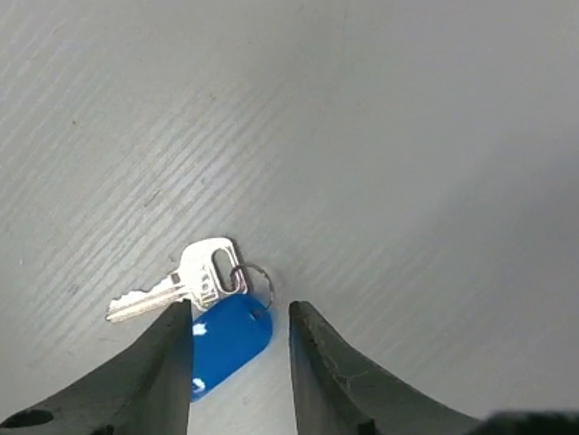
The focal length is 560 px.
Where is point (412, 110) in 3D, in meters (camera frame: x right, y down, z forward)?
(0.038, -0.033, 0.178)

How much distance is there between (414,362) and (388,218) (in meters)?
0.047

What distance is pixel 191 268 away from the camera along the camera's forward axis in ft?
0.617

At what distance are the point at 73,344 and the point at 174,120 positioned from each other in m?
0.088

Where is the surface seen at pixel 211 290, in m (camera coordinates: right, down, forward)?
(-0.027, 0.025, 0.187)

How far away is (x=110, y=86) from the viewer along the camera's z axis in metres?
0.190

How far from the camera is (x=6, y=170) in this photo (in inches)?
7.71

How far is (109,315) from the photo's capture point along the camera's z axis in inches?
7.57

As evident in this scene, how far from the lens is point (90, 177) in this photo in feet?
0.629

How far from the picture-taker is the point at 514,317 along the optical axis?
0.176 m

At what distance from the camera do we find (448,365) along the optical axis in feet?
0.586

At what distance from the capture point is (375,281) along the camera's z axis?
181 mm

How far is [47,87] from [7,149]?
27 mm

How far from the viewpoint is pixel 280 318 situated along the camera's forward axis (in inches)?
7.29

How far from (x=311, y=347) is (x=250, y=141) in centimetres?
9.3

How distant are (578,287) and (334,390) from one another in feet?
0.387

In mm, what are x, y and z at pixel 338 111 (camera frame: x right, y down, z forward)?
(15, -33, 181)
